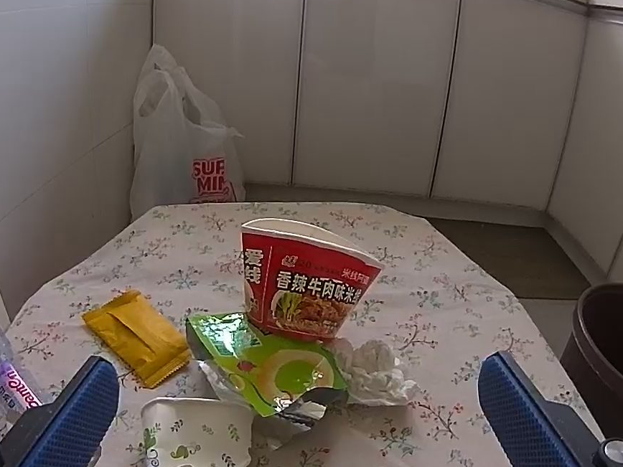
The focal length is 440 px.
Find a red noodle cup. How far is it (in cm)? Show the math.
Position in the image: (305, 275)
Edge pixels: (243, 269), (364, 292)
Apparent size = √((364 − 243)² + (292 − 269)²) = 123 px
True size ≈ 11.2 cm
Depth = focal length × true size ÷ apparent size = 440 × 11.2 ÷ 123 = 40.1 cm
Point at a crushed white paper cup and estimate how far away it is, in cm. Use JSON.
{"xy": [197, 440], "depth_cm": 29.3}
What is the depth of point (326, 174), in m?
1.22
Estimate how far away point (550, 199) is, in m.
1.22
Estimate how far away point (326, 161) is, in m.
1.20
